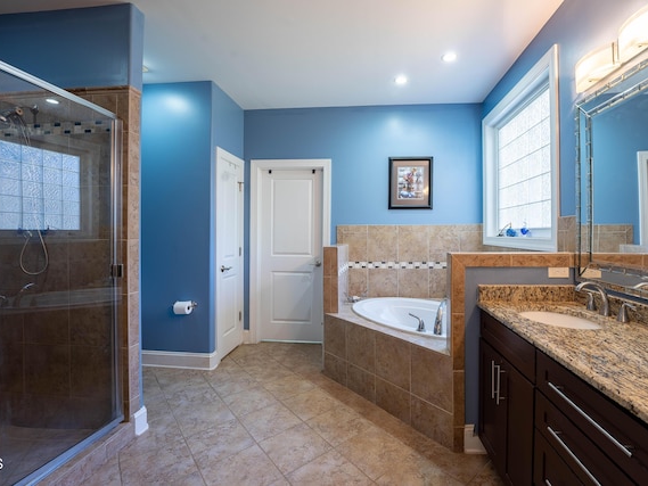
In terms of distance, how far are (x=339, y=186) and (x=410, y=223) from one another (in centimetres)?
84

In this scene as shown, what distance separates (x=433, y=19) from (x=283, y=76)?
129 centimetres

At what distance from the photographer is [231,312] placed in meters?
3.17

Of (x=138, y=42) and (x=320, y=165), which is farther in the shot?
(x=320, y=165)

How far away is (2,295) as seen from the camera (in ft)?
4.52

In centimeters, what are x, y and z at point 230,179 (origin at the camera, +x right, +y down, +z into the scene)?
(-93, -64, 314)

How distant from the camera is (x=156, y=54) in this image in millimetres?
2351

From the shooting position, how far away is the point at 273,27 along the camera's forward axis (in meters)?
2.04

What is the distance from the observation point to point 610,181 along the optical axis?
4.65ft

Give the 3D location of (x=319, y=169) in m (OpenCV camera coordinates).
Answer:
(-0.05, -0.80, 3.38)

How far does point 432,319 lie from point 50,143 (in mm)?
2992

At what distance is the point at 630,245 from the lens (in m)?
1.31

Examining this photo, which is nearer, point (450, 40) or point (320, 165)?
point (450, 40)

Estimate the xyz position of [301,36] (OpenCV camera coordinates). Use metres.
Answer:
(-0.15, -1.40, 2.12)

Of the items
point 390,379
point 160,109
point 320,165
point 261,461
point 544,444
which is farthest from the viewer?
point 320,165

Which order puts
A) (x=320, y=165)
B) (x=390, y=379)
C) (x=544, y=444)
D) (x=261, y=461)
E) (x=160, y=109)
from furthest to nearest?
(x=320, y=165) > (x=160, y=109) > (x=390, y=379) > (x=261, y=461) > (x=544, y=444)

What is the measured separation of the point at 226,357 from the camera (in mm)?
3009

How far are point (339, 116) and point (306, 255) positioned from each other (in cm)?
152

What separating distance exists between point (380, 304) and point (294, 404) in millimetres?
1231

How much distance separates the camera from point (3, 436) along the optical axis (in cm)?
136

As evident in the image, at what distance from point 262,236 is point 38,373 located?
2099 mm

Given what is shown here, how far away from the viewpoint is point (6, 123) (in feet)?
4.62

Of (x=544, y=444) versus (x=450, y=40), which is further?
(x=450, y=40)
